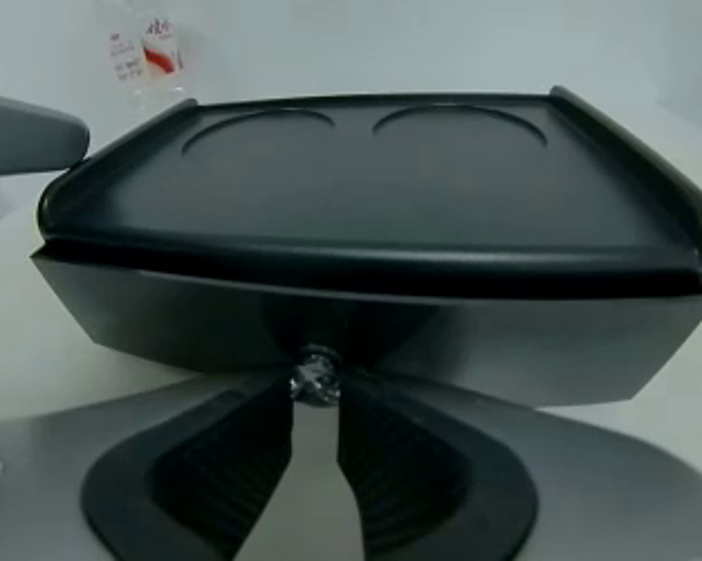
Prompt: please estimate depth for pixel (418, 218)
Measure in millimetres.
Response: 113 millimetres

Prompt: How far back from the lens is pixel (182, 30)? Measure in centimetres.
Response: 32.6 centimetres

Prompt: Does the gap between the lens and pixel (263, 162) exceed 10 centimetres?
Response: Yes

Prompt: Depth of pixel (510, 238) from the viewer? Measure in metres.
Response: 0.107 metres

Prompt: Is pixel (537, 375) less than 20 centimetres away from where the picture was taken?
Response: Yes

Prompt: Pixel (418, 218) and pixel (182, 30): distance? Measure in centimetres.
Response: 43.5 centimetres

